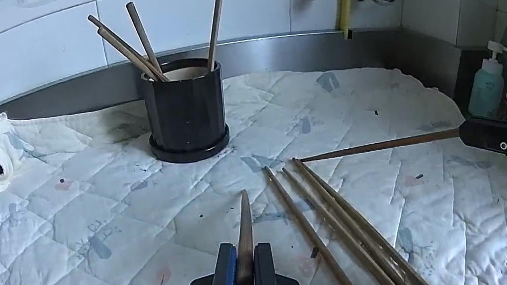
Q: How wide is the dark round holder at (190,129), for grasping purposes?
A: 3.9 inches
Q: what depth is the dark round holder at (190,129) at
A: 14.7 inches
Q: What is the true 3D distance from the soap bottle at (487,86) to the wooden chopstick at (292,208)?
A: 19.0 inches
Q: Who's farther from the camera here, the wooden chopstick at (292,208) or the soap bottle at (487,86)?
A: the soap bottle
